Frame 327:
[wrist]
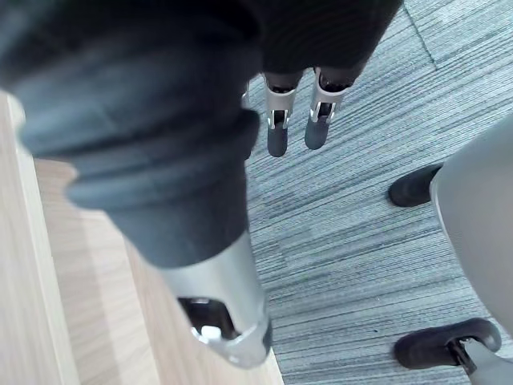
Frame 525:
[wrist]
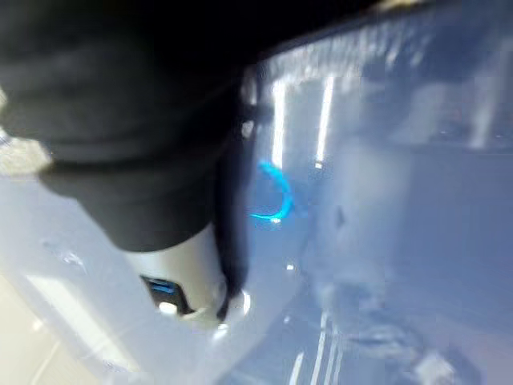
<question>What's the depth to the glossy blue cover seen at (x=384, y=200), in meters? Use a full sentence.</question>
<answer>The glossy blue cover seen at (x=384, y=200) is at a depth of 0.165 metres.</answer>
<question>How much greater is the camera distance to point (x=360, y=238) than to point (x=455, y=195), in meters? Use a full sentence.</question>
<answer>The difference in camera distance, point (x=360, y=238) minus point (x=455, y=195), is 0.041 metres.</answer>
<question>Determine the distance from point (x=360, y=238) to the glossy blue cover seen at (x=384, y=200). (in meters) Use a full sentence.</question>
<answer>The 3D distance between point (x=360, y=238) and the glossy blue cover seen at (x=384, y=200) comes to 0.040 metres.</answer>
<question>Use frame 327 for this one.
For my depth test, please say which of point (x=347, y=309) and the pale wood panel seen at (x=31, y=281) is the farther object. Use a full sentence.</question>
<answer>Seen from the camera, of point (x=347, y=309) and the pale wood panel seen at (x=31, y=281) the further one is point (x=347, y=309).</answer>
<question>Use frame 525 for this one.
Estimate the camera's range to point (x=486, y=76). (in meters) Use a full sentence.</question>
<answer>Point (x=486, y=76) has a depth from the camera of 0.122 metres.</answer>
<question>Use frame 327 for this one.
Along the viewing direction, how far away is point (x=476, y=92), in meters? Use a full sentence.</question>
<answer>The distance between the lens and point (x=476, y=92) is 0.467 metres.</answer>
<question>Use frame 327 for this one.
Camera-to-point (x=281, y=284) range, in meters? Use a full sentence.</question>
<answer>Point (x=281, y=284) lies at roughly 0.635 metres from the camera.</answer>
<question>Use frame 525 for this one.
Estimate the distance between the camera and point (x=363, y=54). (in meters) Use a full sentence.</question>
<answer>Relative to the camera, point (x=363, y=54) sits at a depth of 0.117 metres.</answer>
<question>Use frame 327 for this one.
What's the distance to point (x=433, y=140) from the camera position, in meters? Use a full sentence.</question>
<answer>Point (x=433, y=140) has a depth from the camera of 0.498 metres.</answer>
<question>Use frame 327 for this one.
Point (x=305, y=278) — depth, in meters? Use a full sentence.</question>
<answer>As far as I can tell, point (x=305, y=278) is 0.609 metres from the camera.</answer>
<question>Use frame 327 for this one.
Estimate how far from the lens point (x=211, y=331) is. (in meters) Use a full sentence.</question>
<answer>The range from the camera to point (x=211, y=331) is 0.064 metres.</answer>
